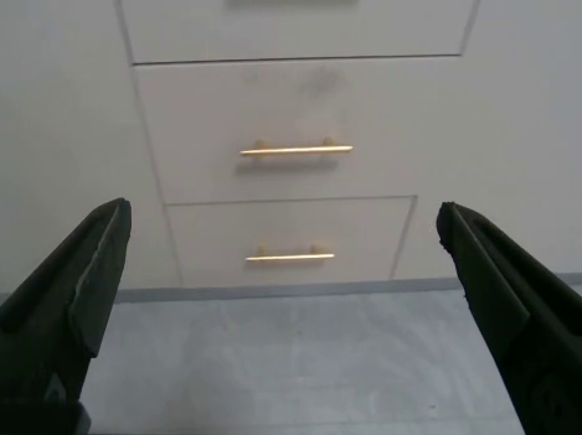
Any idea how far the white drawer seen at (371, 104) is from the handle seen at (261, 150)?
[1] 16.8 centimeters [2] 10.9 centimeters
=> 1
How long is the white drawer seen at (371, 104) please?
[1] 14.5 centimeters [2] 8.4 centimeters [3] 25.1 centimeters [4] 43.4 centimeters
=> 4
